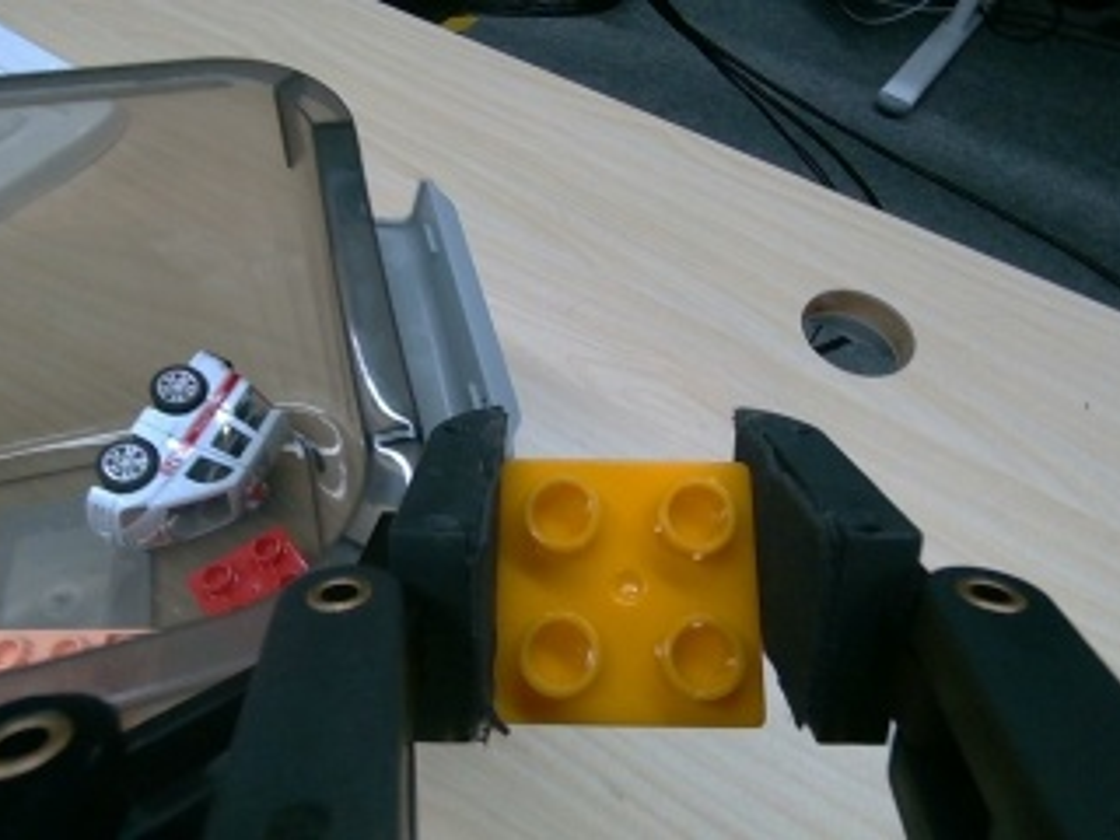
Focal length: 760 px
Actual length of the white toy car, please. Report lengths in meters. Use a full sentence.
The actual length of the white toy car is close to 0.059 m.
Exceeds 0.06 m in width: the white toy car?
no
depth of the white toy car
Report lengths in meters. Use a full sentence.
The range from the camera to the white toy car is 0.226 m.
